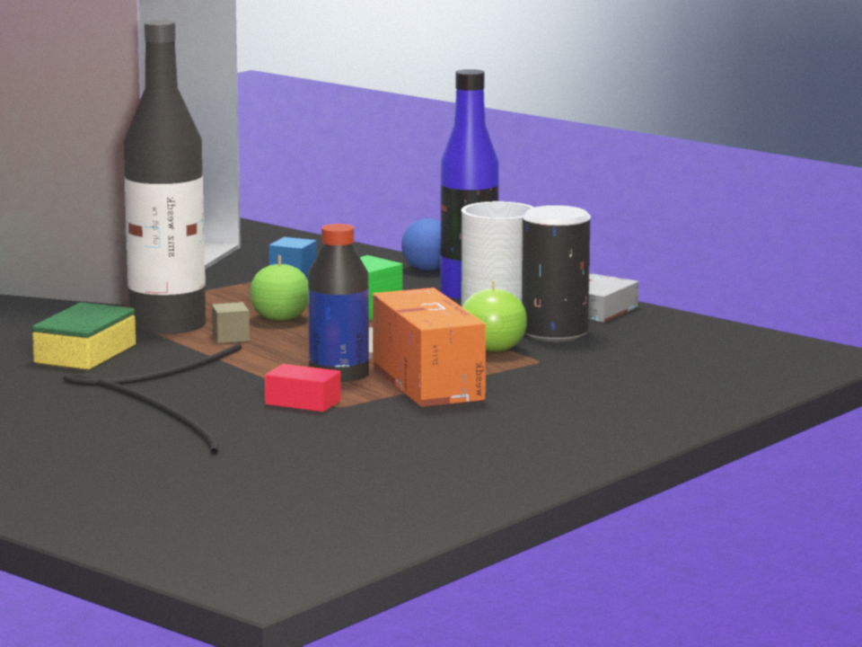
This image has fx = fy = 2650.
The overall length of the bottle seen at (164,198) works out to 0.31 m.
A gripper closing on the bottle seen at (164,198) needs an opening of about 0.07 m.
